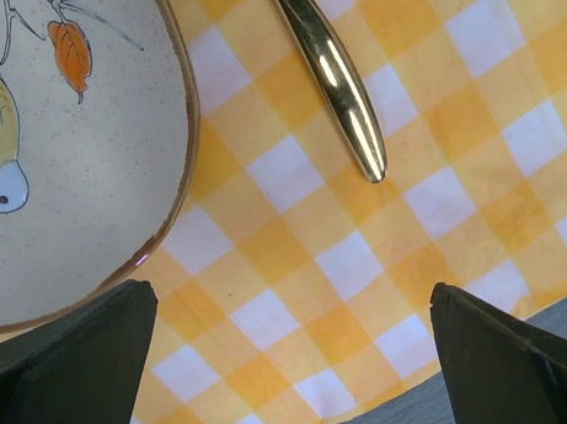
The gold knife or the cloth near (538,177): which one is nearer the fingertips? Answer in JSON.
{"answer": "gold knife"}

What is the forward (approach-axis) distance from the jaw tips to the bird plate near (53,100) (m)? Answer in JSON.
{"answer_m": 0.077}

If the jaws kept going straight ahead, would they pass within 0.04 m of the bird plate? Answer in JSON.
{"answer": false}

